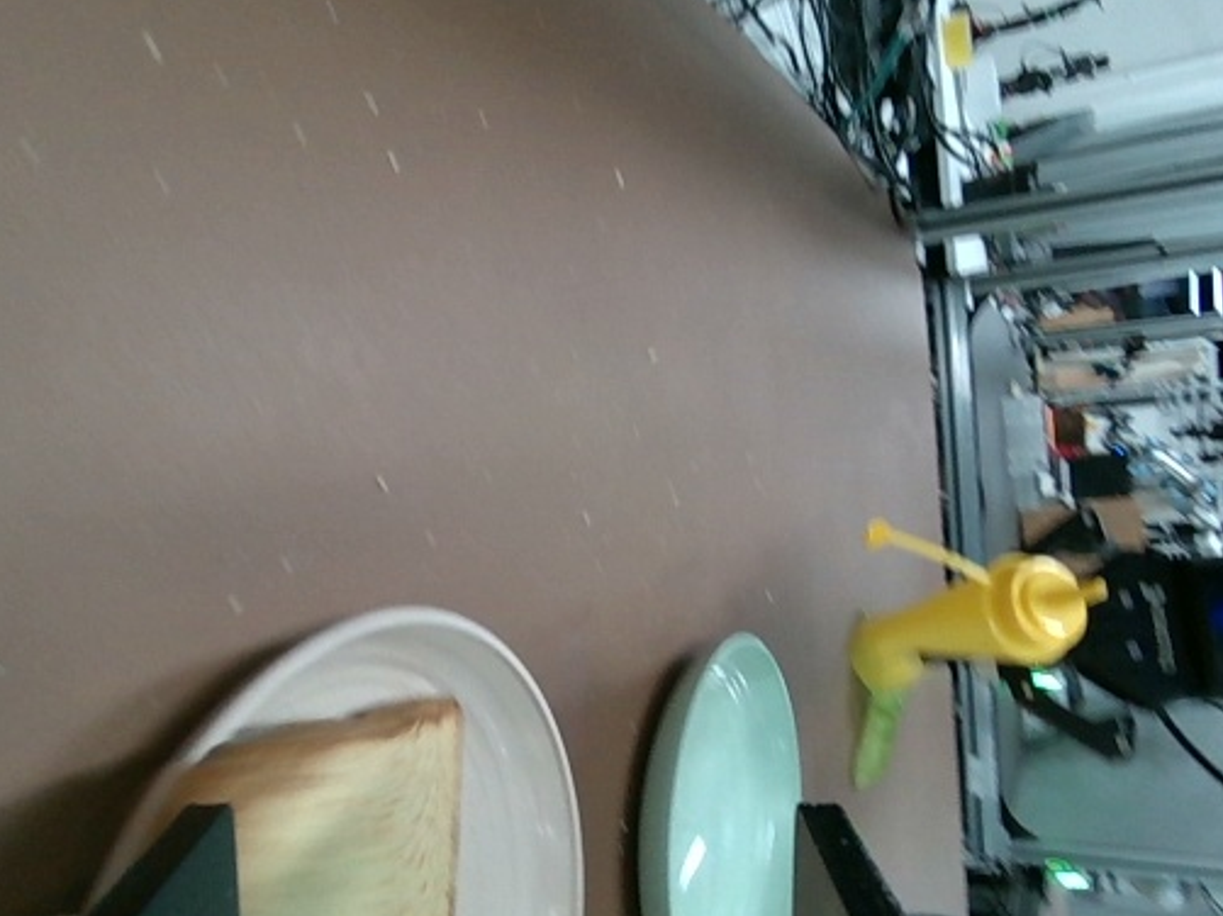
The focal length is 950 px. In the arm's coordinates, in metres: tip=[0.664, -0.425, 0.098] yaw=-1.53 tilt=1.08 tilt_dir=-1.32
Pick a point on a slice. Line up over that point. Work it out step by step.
Slice: pixel (344, 802)
Where the gripper would land: (191, 775)
Offset right in the picture ~ 0.025 m
Offset up in the picture ~ -0.009 m
Picture right, in the arm's axes = (cos(yaw), sin(yaw)) = (cos(-1.53), sin(-1.53)) = (0.041, -0.999)
Picture up, in the arm's axes = (-sin(yaw), cos(yaw)) = (0.999, 0.041)
Move = offset right * picture right + offset up * picture up = 0.025 * (0.041, -0.999) + (-0.009) * (0.999, 0.041) = (-0.008, -0.025) m
Target = tip + move = (0.664, -0.425) + (-0.008, -0.025) = (0.656, -0.450) m
Distance to move = sqrt((-0.008)**2 + (-0.025)**2) = 0.026 m
Lined up before moving (within 0.02 m)? 0.026 >= 0.02, so no
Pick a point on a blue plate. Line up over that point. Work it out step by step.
Blue plate: pixel (724, 773)
Where the gripper would land: (191, 775)
Offset right in the picture ~ 0.366 m
Offset up in the picture ~ -0.076 m
Picture right, in the arm's axes = (cos(yaw), sin(yaw)) = (cos(-1.53), sin(-1.53)) = (0.041, -0.999)
Picture up, in the arm's axes = (-sin(yaw), cos(yaw)) = (0.999, 0.041)
Move = offset right * picture right + offset up * picture up = 0.366 * (0.041, -0.999) + (-0.076) * (0.999, 0.041) = (-0.061, -0.369) m
Target = tip + move = (0.664, -0.425) + (-0.061, -0.369) = (0.603, -0.794) m
Distance to move = sqrt((-0.061)**2 + (-0.369)**2) = 0.374 m
Lined up before moving (within 0.02 m)? 0.374 >= 0.02, so no
